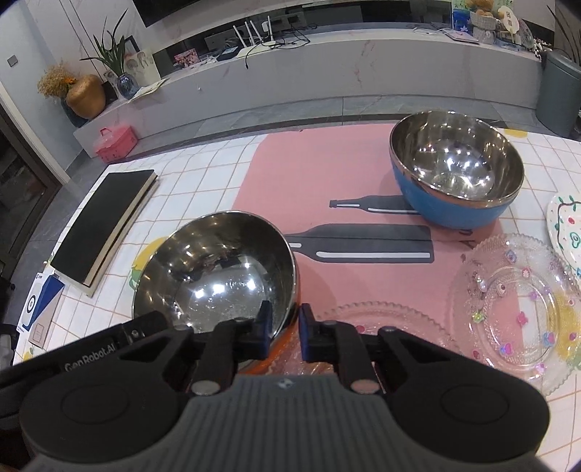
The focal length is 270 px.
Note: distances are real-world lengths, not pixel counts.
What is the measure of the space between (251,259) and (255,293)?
2.4 cm

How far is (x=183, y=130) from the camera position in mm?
1424

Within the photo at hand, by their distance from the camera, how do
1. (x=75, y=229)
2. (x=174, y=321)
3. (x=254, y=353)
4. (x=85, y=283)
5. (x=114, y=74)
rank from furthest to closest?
(x=114, y=74)
(x=75, y=229)
(x=85, y=283)
(x=174, y=321)
(x=254, y=353)

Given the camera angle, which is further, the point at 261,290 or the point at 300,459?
the point at 261,290

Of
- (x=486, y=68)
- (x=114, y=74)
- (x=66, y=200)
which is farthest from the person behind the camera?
(x=66, y=200)

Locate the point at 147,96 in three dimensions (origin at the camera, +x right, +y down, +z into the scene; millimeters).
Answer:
(-822, -881, 1283)

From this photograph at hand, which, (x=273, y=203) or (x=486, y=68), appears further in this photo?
(x=486, y=68)

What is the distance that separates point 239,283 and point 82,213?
37.4 centimetres

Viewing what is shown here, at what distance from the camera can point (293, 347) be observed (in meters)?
0.190

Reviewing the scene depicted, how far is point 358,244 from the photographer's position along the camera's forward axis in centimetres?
23.8

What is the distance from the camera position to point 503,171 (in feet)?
0.590

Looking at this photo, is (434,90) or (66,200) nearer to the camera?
(434,90)

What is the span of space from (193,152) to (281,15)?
1.203m

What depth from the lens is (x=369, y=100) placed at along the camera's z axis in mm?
1118

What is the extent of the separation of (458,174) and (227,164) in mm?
289

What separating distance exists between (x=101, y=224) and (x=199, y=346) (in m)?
0.356

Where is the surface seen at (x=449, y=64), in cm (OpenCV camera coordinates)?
(75.0, -82.7, 87.5)

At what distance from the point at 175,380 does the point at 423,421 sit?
0.064m

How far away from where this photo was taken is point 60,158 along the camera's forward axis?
163.2 centimetres

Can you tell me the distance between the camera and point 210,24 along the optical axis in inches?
43.61

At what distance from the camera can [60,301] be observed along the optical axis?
12.08 inches

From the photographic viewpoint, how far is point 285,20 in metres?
1.044

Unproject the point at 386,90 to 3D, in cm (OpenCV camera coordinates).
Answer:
(47.7, -73.8, 109.0)
